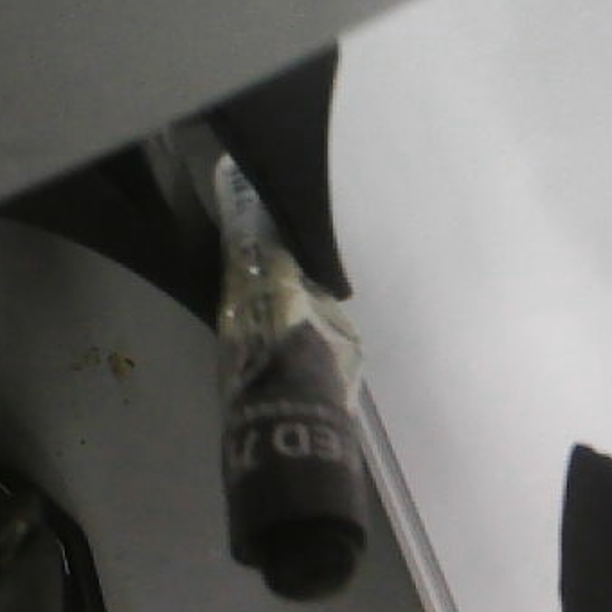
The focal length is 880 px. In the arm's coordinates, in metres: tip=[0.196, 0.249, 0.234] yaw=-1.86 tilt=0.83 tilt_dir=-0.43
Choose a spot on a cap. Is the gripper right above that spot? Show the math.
Cap: at (312, 564)
Where the gripper would land: (319, 554)
Error right in the image ≈ -0.001 m
Error up in the image ≈ -0.001 m
Image right, in the arm's axes = (cos(yaw), sin(yaw)) = (cos(-1.86), sin(-1.86)) = (-0.285, -0.958)
Image up, in the arm's axes = (-sin(yaw), cos(yaw)) = (0.958, -0.285)
Move = error right × image right + error up × image up = -0.001 × (-0.285, -0.958) + (-0.001) × (0.958, -0.285) = (-0.001, 0.001) m
New position = tip + move = (0.196, 0.249) + (-0.001, 0.001) = (0.195, 0.250) m
Length of the move = √((-0.001)² + 0.001²) = 0.001 m
Lined up (within 0.02 m)? 0.001 < 0.02, so yes
